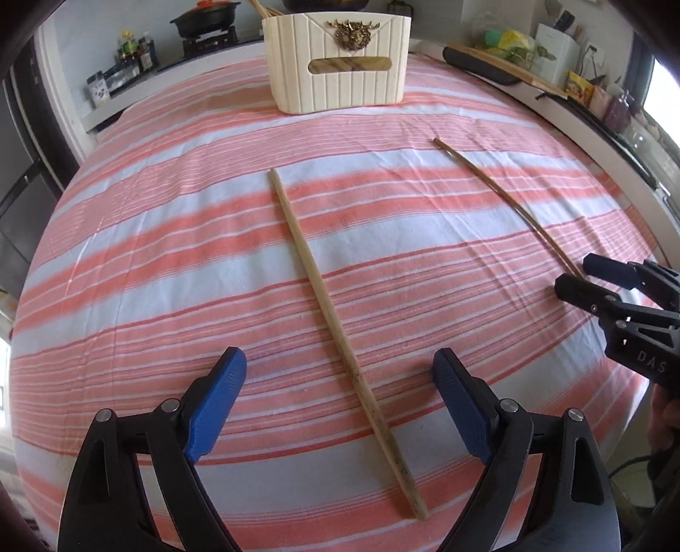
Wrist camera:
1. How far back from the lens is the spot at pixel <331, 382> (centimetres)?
11.1
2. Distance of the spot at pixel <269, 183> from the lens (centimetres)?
18.4
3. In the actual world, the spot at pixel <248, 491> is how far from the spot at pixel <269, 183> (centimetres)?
19.4
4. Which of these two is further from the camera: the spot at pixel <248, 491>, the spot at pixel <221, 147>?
spot at pixel <221, 147>
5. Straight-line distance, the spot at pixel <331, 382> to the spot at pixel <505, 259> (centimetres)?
13.3
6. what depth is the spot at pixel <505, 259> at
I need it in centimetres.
14.8
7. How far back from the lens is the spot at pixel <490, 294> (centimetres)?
13.4
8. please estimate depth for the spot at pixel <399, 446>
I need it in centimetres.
9.5
